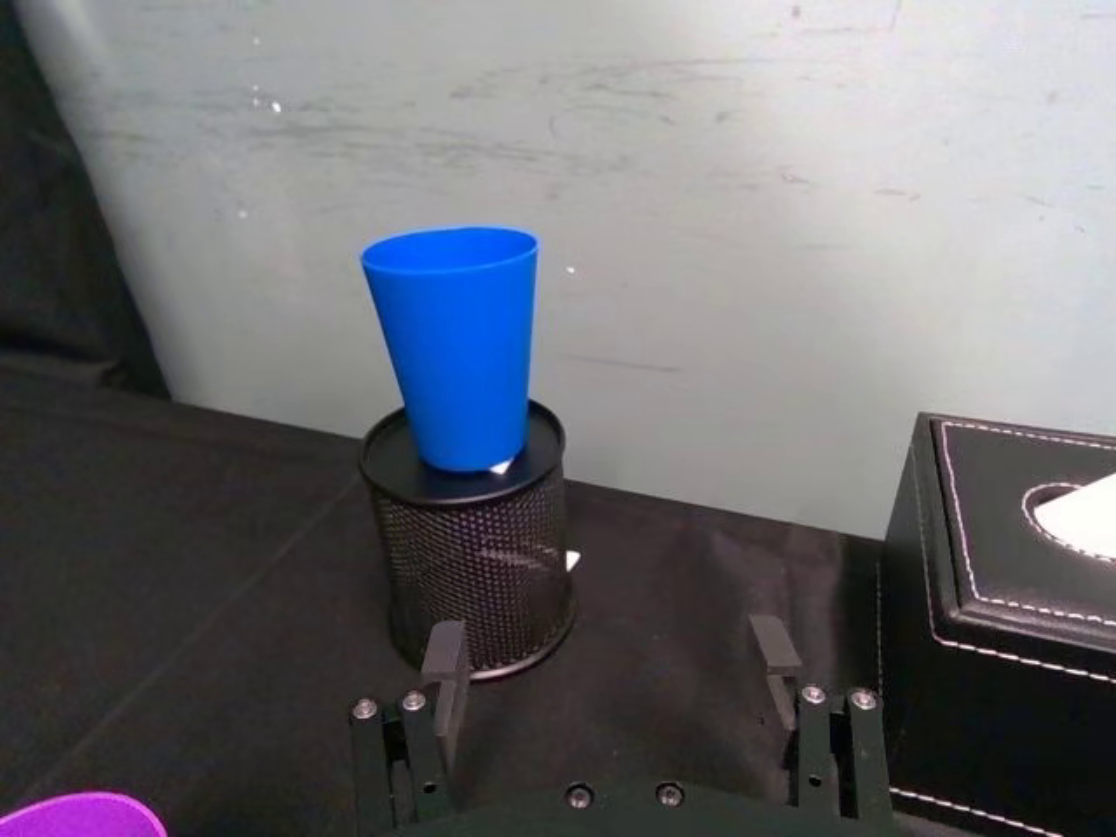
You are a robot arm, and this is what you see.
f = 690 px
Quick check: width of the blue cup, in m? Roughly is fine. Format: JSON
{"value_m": 0.05}
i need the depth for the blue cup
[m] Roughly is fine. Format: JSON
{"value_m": 0.23}
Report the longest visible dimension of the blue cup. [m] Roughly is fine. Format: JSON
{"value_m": 0.10}
